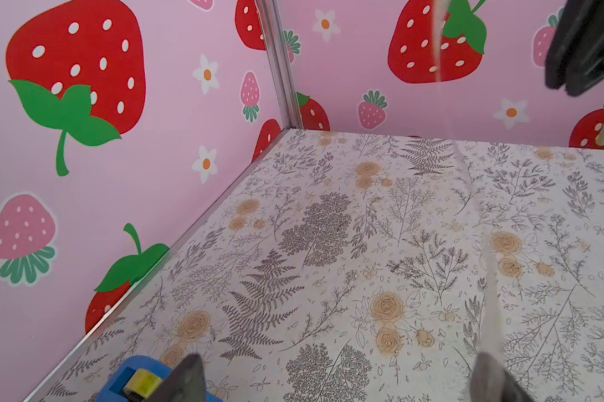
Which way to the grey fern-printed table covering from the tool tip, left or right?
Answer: Left.
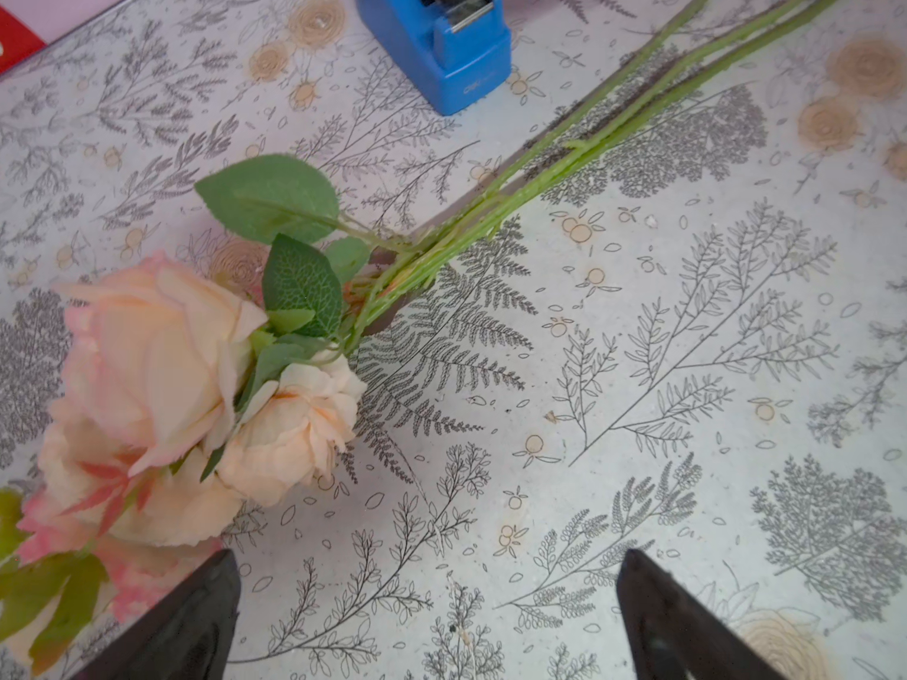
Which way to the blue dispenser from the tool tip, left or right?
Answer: Right.
